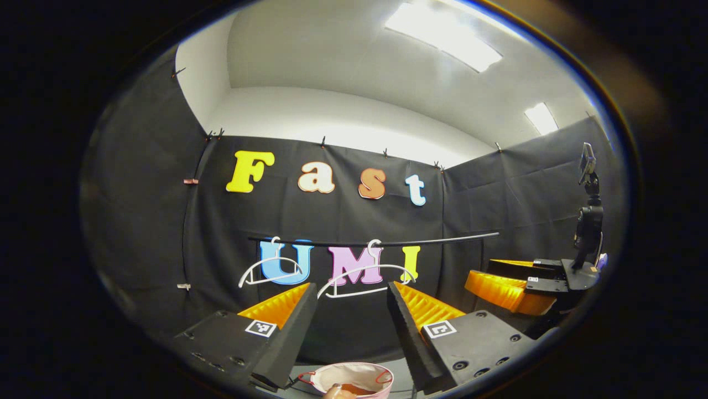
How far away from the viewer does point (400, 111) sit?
6.461 feet

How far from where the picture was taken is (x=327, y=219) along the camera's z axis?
105.8 centimetres

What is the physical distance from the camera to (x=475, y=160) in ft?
3.564

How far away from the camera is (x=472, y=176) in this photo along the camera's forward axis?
106.8 centimetres

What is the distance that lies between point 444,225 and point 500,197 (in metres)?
0.501

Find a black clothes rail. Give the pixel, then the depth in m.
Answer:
[420,242], 0.500 m

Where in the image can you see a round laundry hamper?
(332, 376)

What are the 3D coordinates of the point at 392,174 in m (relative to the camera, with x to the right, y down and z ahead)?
(0.291, -0.243, 1.289)

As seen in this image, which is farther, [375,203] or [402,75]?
[402,75]

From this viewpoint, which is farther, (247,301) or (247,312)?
(247,301)

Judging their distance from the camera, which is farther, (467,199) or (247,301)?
(467,199)

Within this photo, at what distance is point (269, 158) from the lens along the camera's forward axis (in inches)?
41.58

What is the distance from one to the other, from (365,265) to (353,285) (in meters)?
0.161

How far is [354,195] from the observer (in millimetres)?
1158

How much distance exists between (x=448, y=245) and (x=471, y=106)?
2111 mm

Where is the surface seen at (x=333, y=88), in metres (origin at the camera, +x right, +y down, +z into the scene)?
(-0.262, -1.655, 1.821)

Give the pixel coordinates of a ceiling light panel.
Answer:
(442, 36)

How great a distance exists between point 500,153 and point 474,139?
1531 mm

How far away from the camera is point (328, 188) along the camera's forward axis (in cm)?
112.4

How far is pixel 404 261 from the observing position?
1.103m
